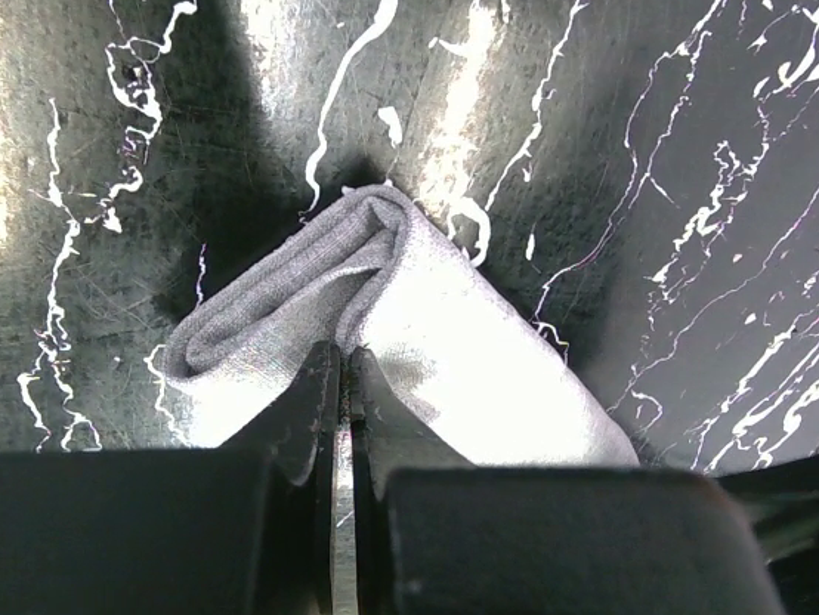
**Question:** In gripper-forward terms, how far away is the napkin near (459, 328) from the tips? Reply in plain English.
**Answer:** The approach depth from the fingertips to the napkin near (459, 328) is about 14 mm.

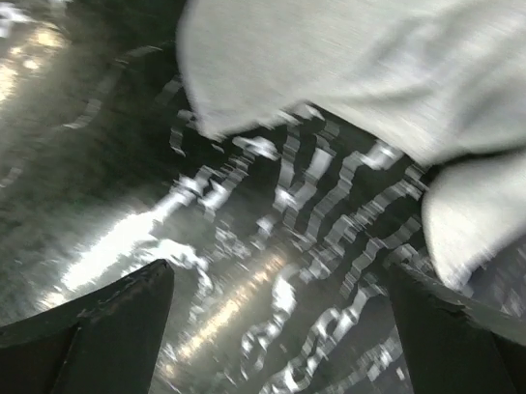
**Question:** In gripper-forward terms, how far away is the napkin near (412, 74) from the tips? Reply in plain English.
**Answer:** The approach depth from the fingertips to the napkin near (412, 74) is about 112 mm.

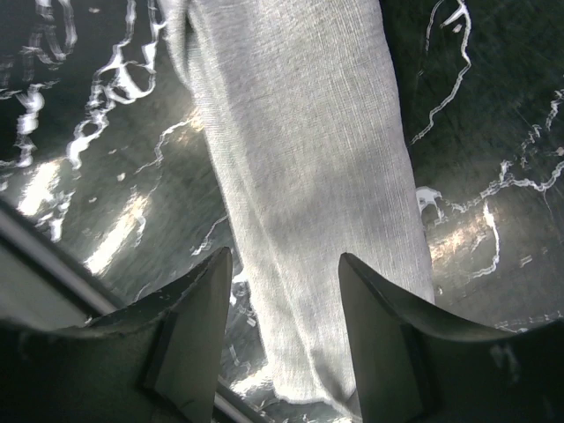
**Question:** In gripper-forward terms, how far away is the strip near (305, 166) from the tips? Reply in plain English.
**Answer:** The approach depth from the fingertips to the strip is about 34 mm.

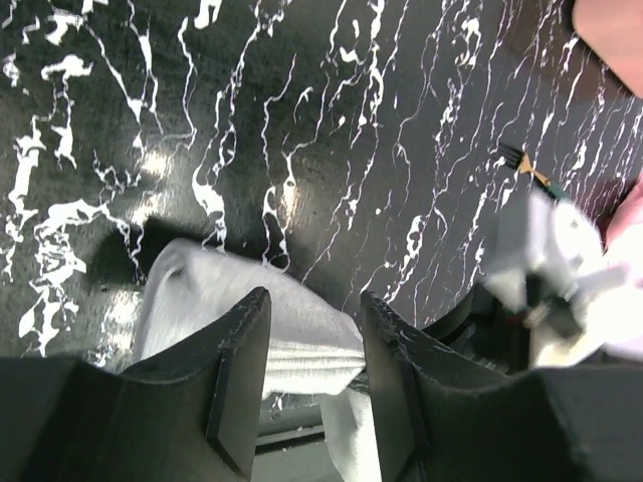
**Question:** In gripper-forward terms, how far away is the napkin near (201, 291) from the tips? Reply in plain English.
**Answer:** The approach depth from the fingertips to the napkin near (201, 291) is about 44 mm.

